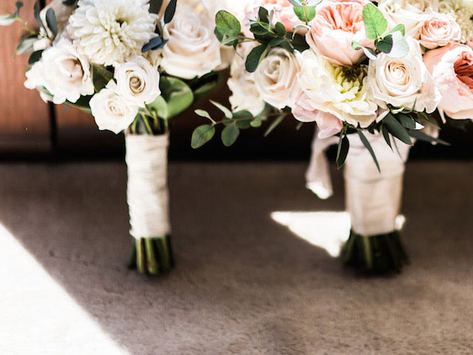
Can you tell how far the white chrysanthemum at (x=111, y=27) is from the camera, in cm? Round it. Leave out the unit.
106

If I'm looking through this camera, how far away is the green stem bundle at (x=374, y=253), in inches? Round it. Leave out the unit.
47

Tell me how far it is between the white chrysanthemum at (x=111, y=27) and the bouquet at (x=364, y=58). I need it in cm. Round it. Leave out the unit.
25

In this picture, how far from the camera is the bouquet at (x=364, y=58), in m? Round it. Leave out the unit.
1.03

